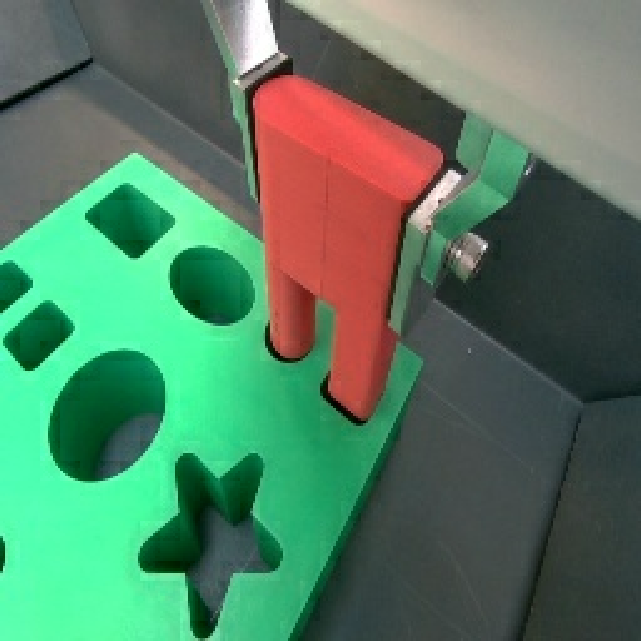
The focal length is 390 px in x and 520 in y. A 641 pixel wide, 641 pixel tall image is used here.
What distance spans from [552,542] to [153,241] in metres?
0.290

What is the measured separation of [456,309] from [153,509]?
8.83 inches

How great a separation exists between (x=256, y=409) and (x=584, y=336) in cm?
20.8

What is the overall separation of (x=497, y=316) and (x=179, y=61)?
12.66 inches

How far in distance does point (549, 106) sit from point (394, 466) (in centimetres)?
19.4

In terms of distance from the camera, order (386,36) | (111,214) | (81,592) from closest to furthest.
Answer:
(386,36)
(81,592)
(111,214)

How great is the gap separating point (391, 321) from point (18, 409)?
18.0 cm

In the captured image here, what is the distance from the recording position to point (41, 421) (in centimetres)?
18.4

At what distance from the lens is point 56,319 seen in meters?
0.225

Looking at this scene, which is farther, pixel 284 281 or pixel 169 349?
pixel 169 349

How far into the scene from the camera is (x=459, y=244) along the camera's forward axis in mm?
111

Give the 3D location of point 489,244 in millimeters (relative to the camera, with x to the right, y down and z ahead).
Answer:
(118, -38, 261)

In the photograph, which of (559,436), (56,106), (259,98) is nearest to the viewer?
(259,98)

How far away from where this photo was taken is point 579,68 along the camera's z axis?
0.197 feet

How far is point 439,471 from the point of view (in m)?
0.234

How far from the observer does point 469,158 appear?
100mm

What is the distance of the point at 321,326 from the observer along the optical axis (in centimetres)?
21.8

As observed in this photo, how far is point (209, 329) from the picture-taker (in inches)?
8.45

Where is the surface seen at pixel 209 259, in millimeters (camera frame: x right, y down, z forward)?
(-67, -29, 250)

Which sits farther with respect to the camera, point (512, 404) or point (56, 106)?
point (56, 106)

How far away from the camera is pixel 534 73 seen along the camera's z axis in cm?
6.4

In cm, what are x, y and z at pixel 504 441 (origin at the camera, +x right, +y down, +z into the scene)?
(12.0, 5.8, 24.4)
